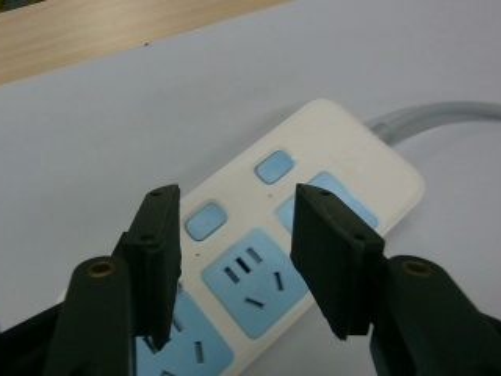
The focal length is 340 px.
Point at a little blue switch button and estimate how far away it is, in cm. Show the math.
Position in the image: (205, 221)
Edges: (190, 233), (221, 209)
Size in pixels = √((221 − 190)² + (233 − 209)²) = 39 px
True size ≈ 1.7 cm
Distance = focal length × true size / size in pixels = 340 × 1.7 / 39 = 14.8 cm
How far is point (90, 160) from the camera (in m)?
0.20
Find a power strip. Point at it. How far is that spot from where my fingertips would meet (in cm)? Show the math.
Where the fingertips would meet: pixel (238, 210), depth ≈ 11.4 cm
Power strip: pixel (245, 296), depth ≈ 13.8 cm
Forward = object depth − fingertip depth = 13.8 − 11.4 = 2.4 cm
Right of the fingertips ≈ 0.5 cm
Down from the fingertips ≈ 3.7 cm
Distance = √(forward² + right² + down²) = √(2.4² + 0.5² + 3.7²) = 4.4 cm
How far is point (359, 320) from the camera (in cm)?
7.4
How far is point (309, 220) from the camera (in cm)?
9.1
